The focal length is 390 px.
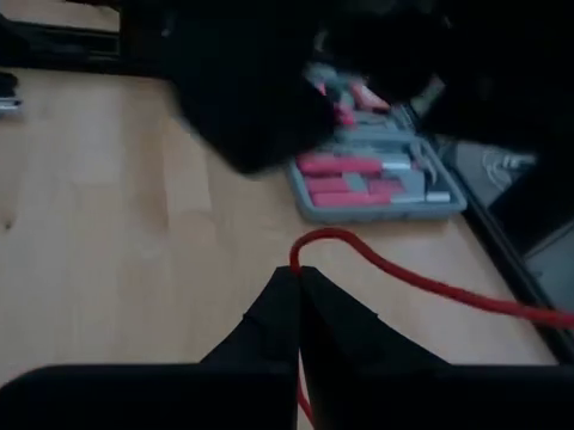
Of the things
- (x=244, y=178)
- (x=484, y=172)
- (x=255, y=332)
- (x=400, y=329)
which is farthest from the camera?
(x=484, y=172)

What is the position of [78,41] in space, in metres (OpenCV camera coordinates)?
(-0.265, -0.221, 0.472)

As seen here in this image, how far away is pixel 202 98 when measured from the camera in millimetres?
60

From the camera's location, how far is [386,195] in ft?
1.417

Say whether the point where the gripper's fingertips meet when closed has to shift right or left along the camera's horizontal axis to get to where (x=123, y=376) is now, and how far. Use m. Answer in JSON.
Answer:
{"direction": "left", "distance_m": 0.017}

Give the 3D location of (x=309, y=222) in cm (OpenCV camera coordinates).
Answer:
(2.2, 0.8, 40.2)

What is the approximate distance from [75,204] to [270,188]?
19.3cm

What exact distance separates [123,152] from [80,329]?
0.195 metres

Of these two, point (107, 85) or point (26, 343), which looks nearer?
point (26, 343)

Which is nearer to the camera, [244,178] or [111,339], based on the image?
[111,339]

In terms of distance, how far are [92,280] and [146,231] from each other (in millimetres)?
64

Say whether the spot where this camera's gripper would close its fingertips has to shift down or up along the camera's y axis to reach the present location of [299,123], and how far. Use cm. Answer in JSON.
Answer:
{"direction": "up", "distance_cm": 3.4}

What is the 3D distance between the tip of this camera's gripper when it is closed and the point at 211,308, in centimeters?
22.3

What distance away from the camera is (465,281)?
16.23 inches

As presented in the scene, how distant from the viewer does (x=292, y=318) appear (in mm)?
73

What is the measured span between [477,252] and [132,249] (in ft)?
1.199

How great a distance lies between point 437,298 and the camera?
388mm

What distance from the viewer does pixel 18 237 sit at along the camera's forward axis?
0.306m

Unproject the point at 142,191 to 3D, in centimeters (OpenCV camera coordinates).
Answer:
(-14.1, -2.3, 37.1)

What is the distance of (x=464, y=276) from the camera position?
0.415 m

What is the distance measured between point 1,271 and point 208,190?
19.2 cm

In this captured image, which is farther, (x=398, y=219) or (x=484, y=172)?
(x=484, y=172)

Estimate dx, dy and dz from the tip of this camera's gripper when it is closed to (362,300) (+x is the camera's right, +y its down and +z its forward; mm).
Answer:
(66, 59, 252)

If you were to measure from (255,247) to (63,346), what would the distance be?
0.176 metres

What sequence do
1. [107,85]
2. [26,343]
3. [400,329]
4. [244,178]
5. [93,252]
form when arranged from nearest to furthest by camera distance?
[26,343]
[93,252]
[400,329]
[244,178]
[107,85]

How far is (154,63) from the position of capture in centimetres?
48.6

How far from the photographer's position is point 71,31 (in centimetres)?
47.9
